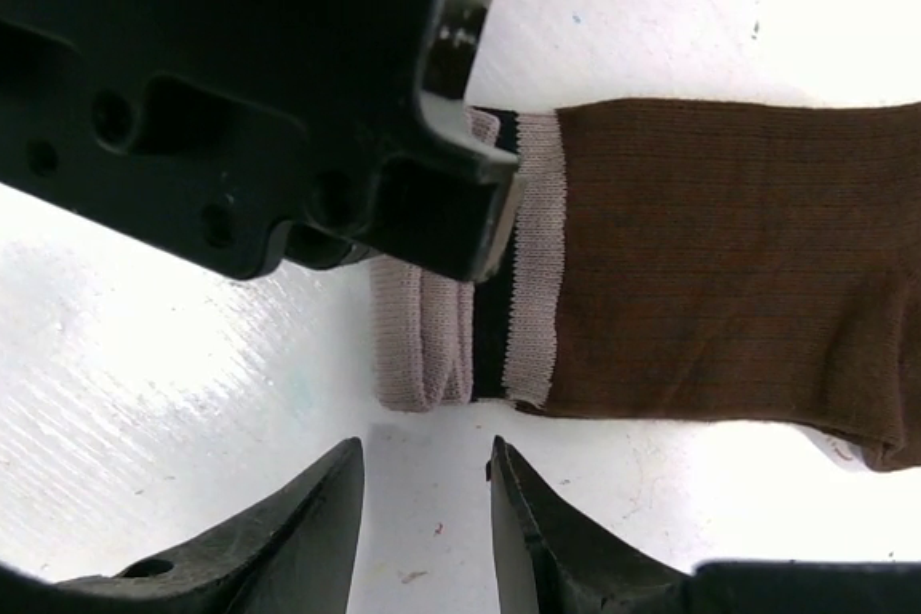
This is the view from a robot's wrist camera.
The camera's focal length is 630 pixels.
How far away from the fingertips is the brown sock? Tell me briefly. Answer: Around 9.7 cm, I'd say.
